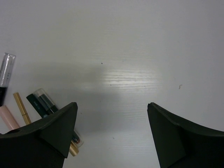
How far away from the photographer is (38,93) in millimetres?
236

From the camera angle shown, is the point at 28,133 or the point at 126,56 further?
the point at 126,56

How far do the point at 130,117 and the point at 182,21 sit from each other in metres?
0.211

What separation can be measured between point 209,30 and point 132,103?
0.213 m

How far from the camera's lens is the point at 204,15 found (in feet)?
0.887

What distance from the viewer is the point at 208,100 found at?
28.1cm

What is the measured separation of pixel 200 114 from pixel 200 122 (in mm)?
17

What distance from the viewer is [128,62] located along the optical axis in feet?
0.841

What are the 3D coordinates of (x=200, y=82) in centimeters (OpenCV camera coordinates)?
(17.4, -0.7, 27.7)

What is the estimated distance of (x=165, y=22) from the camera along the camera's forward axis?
0.857 feet

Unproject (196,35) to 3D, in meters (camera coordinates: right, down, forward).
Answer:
(0.164, -0.101, 0.271)

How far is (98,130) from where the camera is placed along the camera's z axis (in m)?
0.255

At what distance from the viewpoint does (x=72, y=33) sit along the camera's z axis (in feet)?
0.790

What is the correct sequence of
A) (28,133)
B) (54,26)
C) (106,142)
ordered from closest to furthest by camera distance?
(28,133) < (54,26) < (106,142)

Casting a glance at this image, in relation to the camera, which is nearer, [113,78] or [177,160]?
[177,160]

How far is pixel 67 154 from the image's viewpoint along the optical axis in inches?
4.60

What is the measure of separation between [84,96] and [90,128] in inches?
2.30
